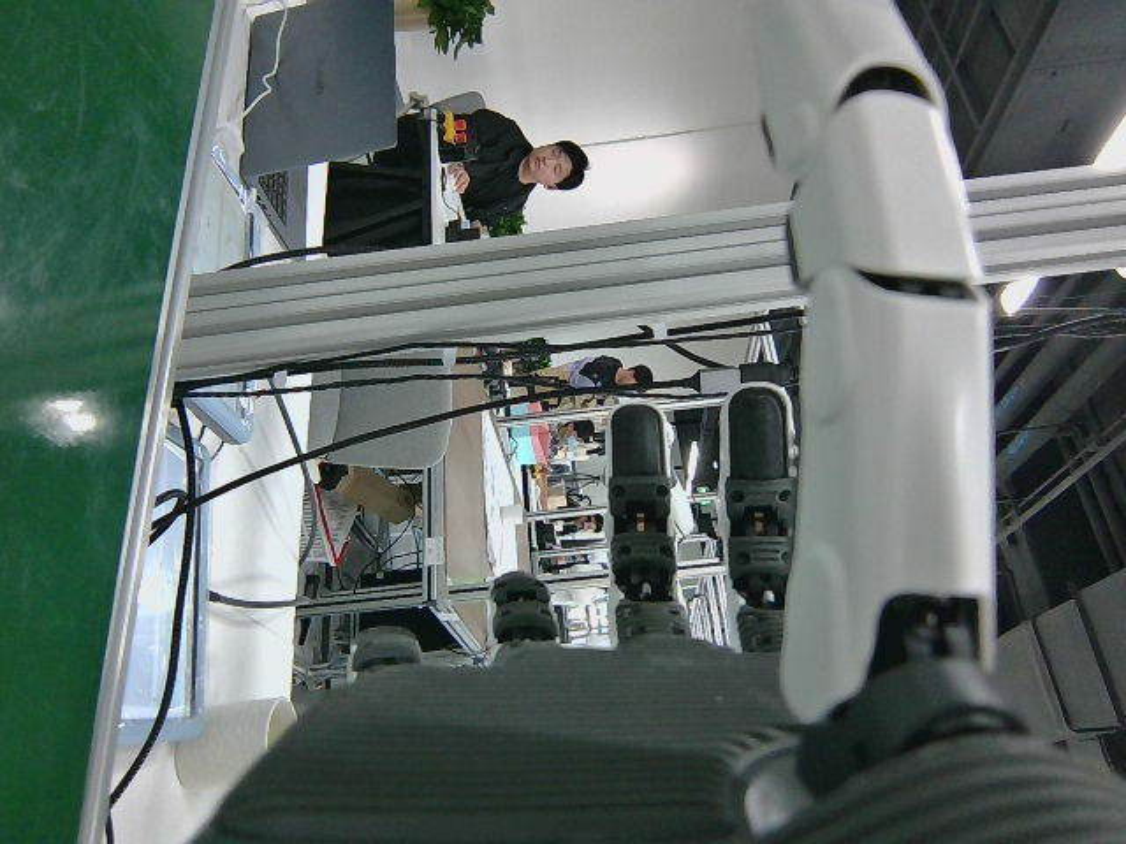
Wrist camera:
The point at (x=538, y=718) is 5.7 inches above the table.
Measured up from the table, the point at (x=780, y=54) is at 7.1 inches.
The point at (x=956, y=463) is 7.3 inches above the table.
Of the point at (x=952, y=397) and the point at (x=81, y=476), the point at (x=952, y=397) is higher.
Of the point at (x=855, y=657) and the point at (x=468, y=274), the point at (x=855, y=657) is higher.
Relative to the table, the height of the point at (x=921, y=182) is 7.4 inches.
